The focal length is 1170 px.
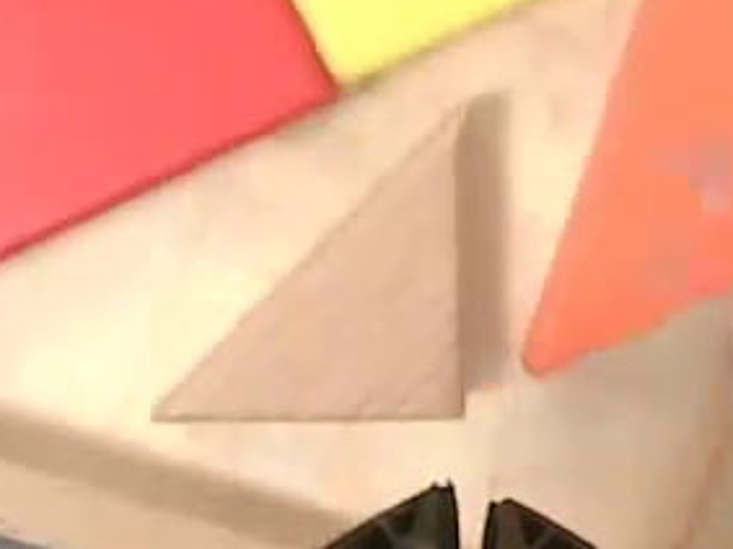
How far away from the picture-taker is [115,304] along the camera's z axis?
0.449 ft

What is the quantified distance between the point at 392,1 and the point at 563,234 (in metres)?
0.032

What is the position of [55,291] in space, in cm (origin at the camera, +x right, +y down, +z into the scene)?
(-3.4, 0.2, 13.7)

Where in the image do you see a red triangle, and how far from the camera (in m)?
[34, 9], 0.122 m

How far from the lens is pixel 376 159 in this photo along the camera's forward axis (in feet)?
0.430

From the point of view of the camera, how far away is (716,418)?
0.445ft

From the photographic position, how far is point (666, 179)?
0.412 ft

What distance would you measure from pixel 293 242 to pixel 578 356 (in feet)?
0.113

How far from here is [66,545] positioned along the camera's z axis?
13.8 centimetres

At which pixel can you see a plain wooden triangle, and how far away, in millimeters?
(356, 304), 131 millimeters

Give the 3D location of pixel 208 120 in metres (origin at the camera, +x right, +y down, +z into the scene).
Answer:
(-0.016, -0.016, 0.123)

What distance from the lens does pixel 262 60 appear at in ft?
0.398

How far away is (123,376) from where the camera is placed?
139 millimetres

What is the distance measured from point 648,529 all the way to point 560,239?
0.127ft

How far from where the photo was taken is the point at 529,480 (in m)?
0.140

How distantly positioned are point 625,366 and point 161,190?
56 millimetres
